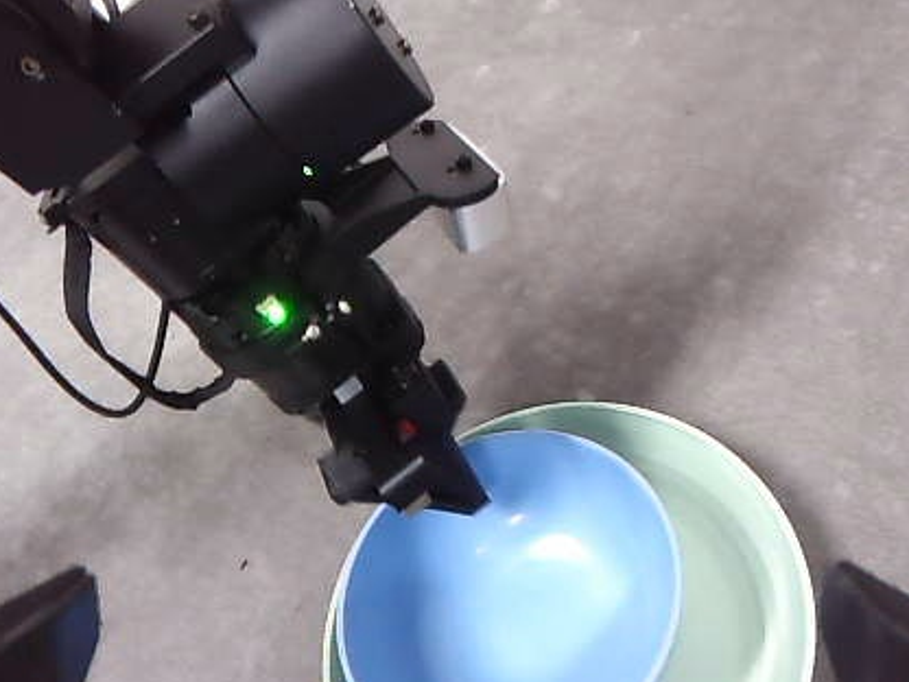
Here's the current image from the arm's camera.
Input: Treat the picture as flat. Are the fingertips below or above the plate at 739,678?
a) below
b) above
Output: b
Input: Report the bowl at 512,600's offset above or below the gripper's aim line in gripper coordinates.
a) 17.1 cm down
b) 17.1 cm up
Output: a
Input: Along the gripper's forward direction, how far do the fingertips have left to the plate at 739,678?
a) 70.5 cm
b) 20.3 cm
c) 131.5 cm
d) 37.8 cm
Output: b
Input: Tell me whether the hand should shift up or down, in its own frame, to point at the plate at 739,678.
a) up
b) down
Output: b
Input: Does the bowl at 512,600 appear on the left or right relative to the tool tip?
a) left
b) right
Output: b
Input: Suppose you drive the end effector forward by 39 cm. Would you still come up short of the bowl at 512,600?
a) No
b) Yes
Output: a
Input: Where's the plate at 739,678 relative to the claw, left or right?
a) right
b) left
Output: a
